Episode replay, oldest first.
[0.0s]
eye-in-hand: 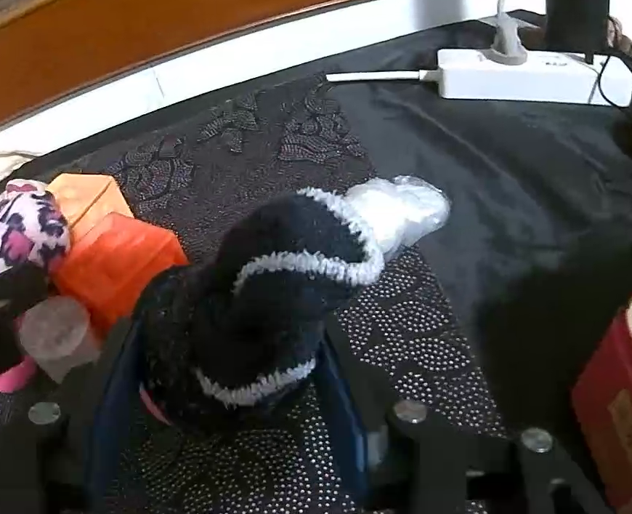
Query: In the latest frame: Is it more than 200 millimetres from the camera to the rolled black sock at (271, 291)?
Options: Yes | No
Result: No
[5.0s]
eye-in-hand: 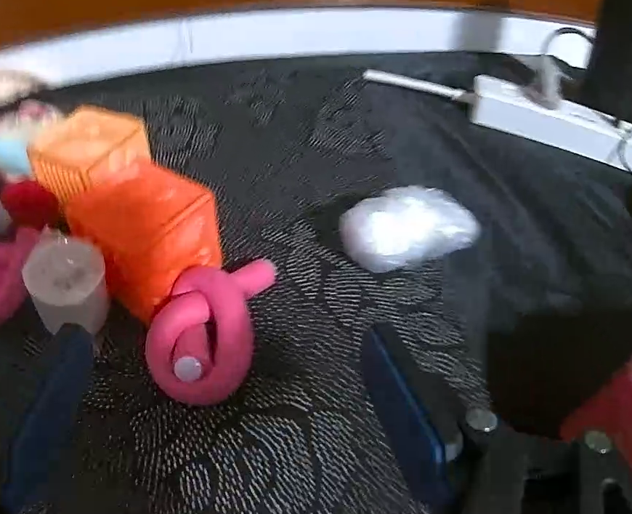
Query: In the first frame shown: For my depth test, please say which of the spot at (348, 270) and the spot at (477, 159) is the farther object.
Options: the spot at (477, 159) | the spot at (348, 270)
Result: the spot at (477, 159)
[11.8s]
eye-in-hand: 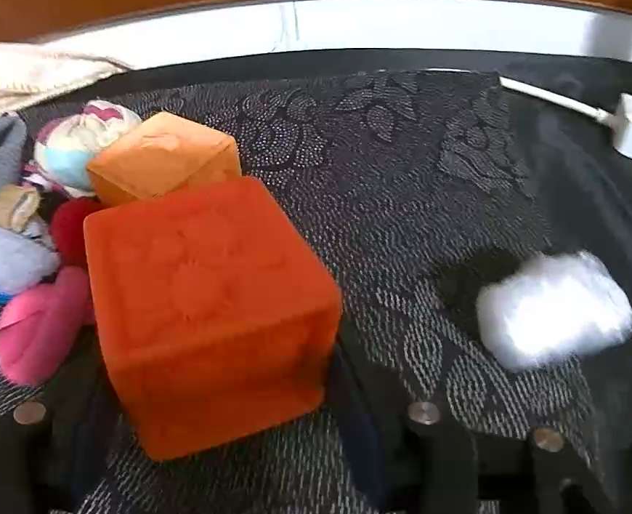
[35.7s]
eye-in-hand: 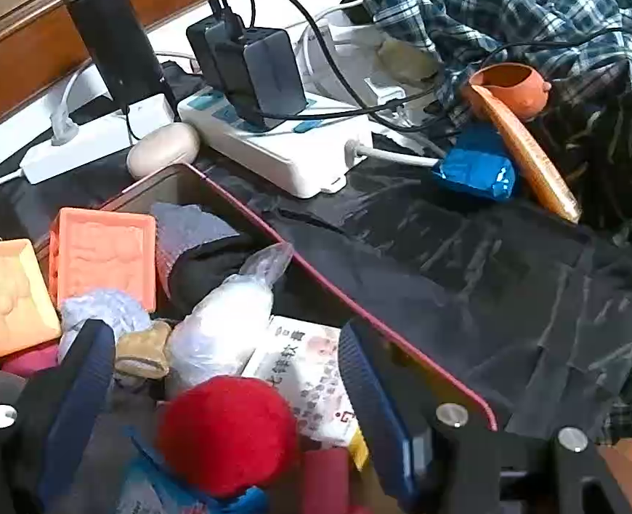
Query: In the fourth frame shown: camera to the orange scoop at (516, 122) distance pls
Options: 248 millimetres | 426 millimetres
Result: 248 millimetres
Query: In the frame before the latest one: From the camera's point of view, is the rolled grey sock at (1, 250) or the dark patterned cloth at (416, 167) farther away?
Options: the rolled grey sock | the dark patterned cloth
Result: the dark patterned cloth
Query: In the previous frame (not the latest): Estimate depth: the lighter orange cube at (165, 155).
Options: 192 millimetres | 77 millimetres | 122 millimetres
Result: 192 millimetres
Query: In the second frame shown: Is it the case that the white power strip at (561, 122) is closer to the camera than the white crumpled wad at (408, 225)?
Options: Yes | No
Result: No
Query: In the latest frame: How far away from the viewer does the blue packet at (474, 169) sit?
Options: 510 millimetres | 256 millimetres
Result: 256 millimetres
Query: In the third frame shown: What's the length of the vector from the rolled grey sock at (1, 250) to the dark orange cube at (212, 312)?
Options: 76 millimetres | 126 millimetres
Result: 126 millimetres
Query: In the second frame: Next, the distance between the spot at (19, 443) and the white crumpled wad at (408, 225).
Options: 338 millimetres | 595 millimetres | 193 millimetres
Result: 193 millimetres
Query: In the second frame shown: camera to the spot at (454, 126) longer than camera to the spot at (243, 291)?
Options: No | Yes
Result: Yes
